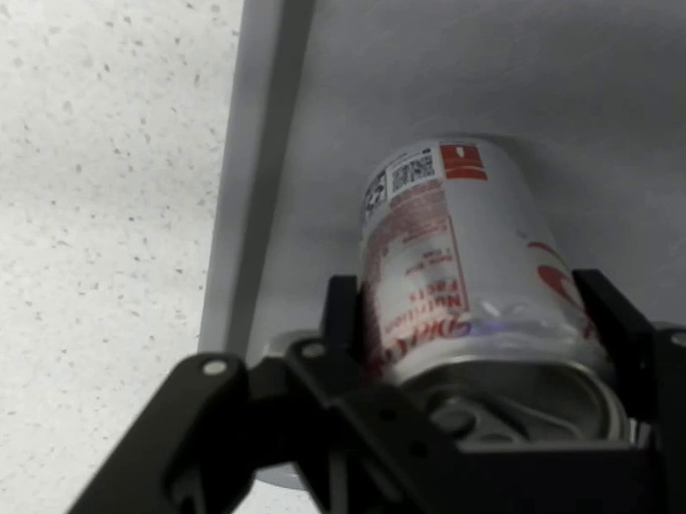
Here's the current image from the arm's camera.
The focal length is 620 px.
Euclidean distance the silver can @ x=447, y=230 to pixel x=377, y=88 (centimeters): 7.6
